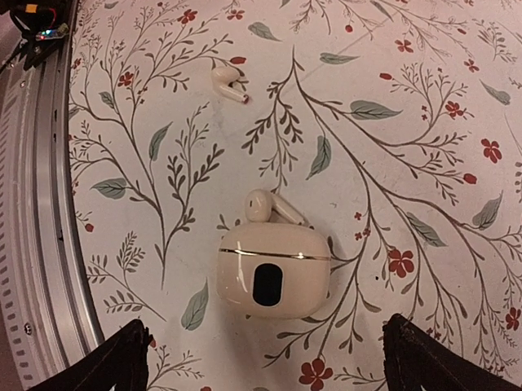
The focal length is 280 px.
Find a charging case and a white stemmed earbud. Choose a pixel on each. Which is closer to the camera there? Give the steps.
Charging case: at (272, 264), depth ≈ 11.8 cm
White stemmed earbud: at (223, 76), depth ≈ 16.3 cm
Comparison: 11.8 < 16.3
Closer: charging case
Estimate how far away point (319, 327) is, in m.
0.13
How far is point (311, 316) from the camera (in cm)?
13.0
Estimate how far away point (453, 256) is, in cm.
12.3
